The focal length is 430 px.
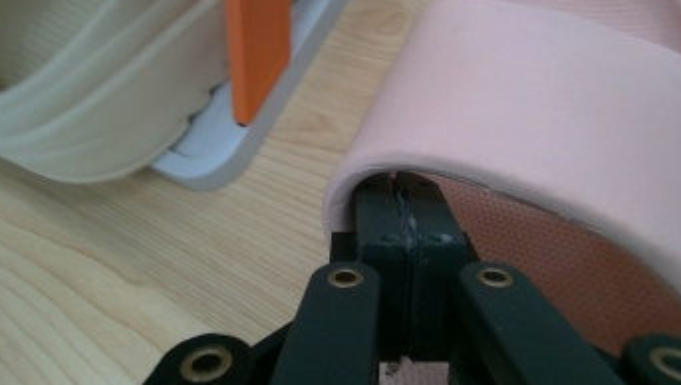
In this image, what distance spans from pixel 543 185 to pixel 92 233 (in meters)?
0.194

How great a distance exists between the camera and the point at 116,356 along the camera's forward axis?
0.170 meters

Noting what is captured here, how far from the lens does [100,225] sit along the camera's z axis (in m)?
0.198

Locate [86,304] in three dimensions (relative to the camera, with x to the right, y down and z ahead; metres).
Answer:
(-0.106, 0.047, 0.183)

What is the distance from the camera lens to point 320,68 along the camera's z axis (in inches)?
7.90

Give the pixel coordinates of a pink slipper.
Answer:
(554,78)

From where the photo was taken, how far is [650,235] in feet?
0.223

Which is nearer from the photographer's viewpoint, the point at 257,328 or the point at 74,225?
the point at 257,328

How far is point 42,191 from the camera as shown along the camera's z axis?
216 millimetres

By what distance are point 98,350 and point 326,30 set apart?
0.169m

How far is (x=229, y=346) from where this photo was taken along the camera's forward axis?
62 mm

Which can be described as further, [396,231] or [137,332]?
[137,332]

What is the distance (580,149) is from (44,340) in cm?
20.8

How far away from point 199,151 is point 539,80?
142mm

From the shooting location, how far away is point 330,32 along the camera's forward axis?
20.8 cm

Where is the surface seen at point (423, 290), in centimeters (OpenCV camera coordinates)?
(1.5, 1.8, 7.9)

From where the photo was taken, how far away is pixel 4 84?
0.178 metres

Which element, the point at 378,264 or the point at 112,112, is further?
the point at 112,112
